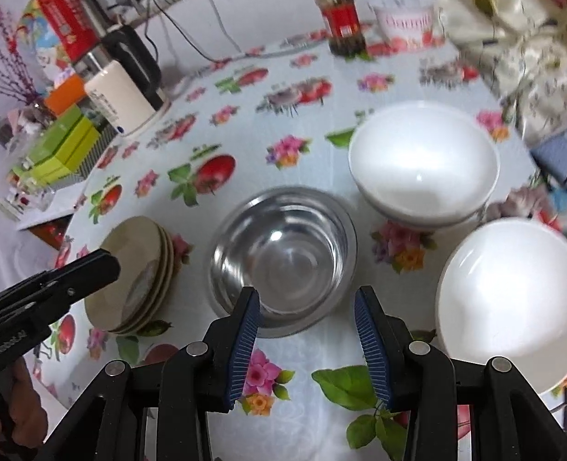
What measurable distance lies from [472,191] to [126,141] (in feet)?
2.187

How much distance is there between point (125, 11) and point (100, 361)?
2.983ft

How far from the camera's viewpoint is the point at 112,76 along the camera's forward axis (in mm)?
436

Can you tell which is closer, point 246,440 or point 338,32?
point 246,440

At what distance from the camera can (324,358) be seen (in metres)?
0.201

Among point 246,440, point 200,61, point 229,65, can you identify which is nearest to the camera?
point 246,440

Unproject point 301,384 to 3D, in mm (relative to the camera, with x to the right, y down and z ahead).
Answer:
(12, 119, 196)

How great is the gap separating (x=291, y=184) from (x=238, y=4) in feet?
1.961

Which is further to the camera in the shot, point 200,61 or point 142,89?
point 200,61

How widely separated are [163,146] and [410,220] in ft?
1.480

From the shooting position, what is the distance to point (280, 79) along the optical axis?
0.441 m

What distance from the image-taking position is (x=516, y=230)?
0.133 meters

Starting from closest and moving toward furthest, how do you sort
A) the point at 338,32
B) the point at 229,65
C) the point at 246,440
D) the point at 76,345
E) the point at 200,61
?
the point at 246,440
the point at 76,345
the point at 338,32
the point at 229,65
the point at 200,61

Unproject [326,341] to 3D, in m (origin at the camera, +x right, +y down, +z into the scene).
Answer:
(0.032, 0.086, 0.207)

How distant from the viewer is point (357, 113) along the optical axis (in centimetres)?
32.4

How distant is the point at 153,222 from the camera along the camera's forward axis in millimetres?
309

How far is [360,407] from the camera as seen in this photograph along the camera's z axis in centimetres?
17.1

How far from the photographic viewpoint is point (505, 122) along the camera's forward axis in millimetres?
229

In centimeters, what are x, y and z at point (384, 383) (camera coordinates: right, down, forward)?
(2.8, 4.4, 6.9)

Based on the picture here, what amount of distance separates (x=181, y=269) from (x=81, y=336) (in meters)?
0.215

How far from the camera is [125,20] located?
59.3 centimetres

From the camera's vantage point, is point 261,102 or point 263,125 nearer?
point 263,125

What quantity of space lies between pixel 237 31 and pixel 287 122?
1.592ft
